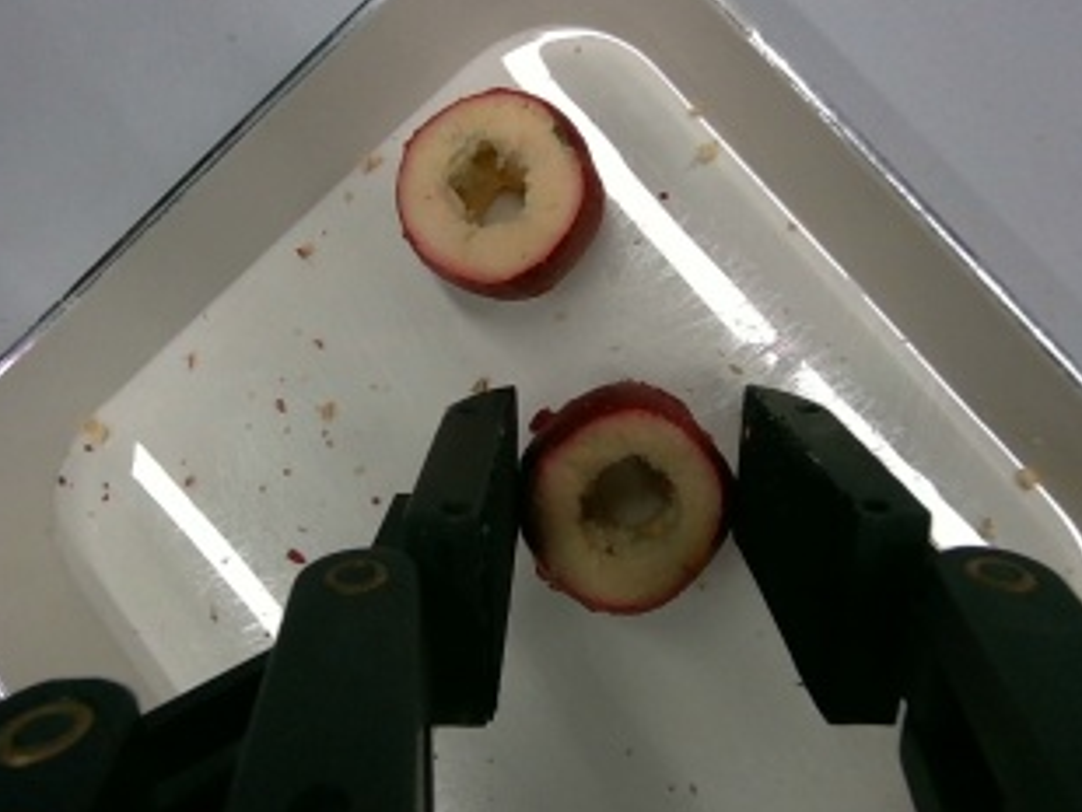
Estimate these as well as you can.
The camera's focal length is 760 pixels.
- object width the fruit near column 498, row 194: 28mm
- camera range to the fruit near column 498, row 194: 108mm
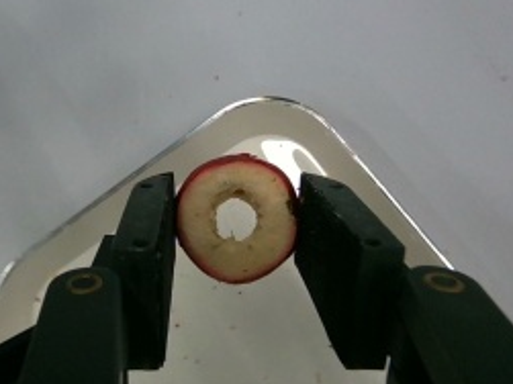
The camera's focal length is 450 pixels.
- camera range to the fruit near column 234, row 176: 86mm
